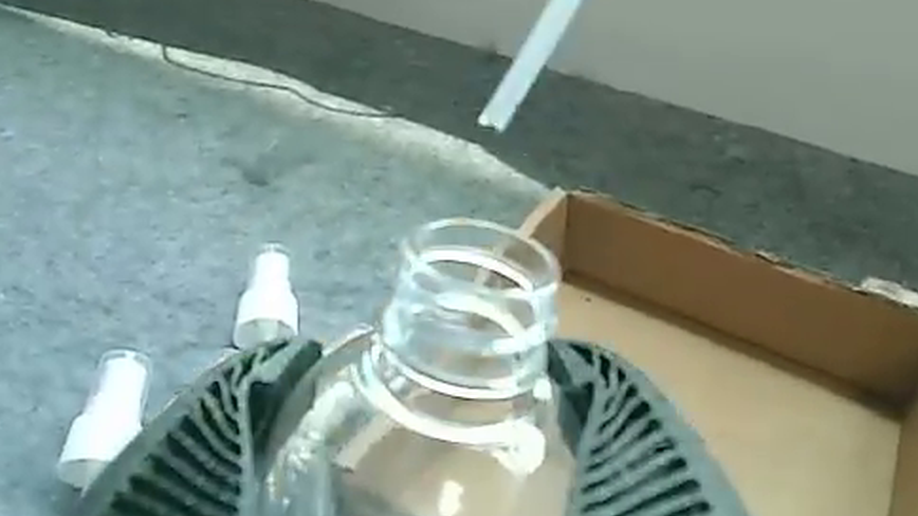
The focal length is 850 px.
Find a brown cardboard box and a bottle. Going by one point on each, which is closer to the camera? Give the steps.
Brown cardboard box: pixel (826, 391), depth ≈ 31.2 cm
Bottle: pixel (422, 463), depth ≈ 9.9 cm
Comparison: 9.9 < 31.2
Answer: bottle
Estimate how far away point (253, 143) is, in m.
0.431
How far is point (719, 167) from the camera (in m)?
0.430
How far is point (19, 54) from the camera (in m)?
0.497
